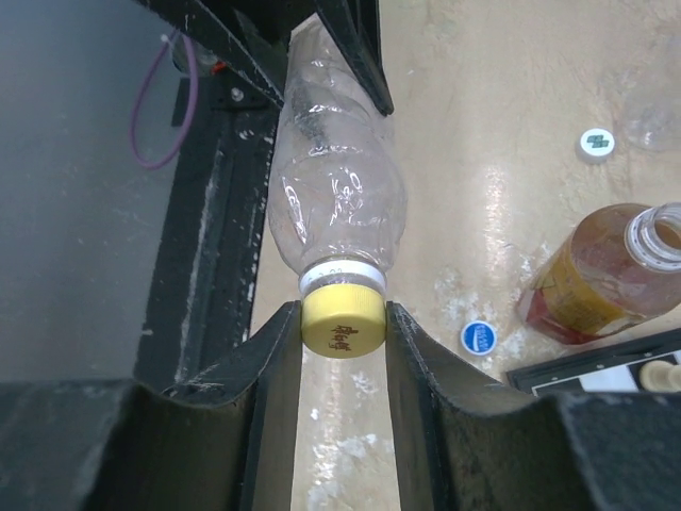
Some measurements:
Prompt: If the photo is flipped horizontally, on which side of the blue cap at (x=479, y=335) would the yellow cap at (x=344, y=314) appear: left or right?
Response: right

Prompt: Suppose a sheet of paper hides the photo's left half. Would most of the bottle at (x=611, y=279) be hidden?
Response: no

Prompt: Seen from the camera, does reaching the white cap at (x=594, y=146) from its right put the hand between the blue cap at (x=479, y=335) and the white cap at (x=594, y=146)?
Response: no

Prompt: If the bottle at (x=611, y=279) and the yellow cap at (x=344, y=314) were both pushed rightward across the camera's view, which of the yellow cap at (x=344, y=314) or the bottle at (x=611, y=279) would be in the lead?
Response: the bottle

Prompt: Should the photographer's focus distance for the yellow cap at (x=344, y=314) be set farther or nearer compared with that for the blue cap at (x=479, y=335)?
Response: nearer

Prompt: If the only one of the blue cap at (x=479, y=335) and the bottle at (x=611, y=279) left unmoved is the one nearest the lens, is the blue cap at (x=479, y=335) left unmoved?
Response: no

